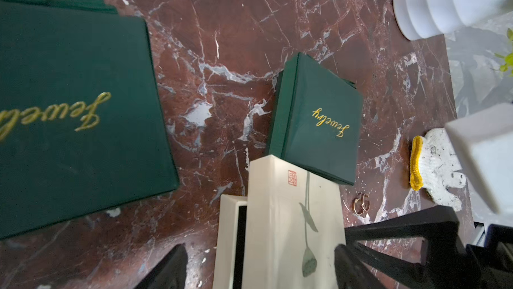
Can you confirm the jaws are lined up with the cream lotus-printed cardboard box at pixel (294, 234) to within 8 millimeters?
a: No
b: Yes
a: No
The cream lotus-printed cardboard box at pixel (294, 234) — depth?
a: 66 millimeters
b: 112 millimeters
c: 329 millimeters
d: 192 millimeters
b: 112 millimeters
